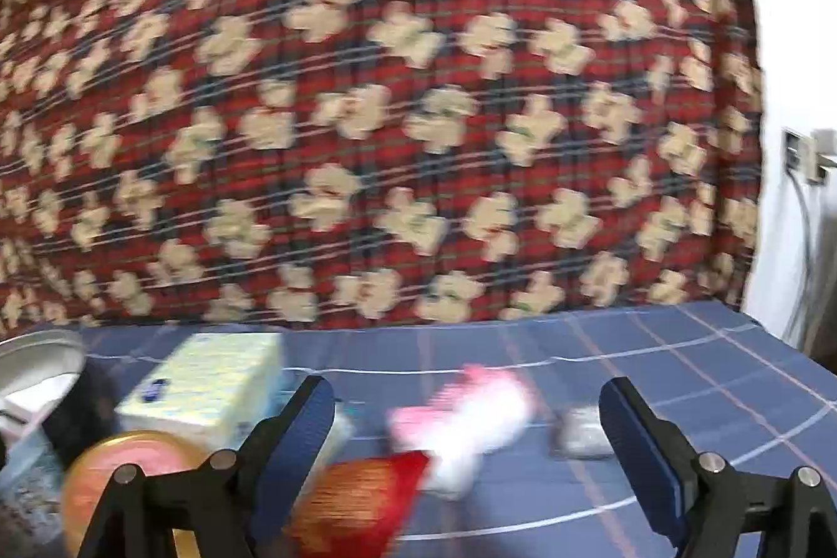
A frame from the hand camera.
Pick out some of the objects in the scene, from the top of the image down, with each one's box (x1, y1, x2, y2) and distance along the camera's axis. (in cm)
- yellow and white box: [117, 333, 284, 452], 20.6 cm
- pink and white toy: [387, 365, 534, 499], 22.7 cm
- small clear plastic object: [554, 404, 614, 459], 23.5 cm

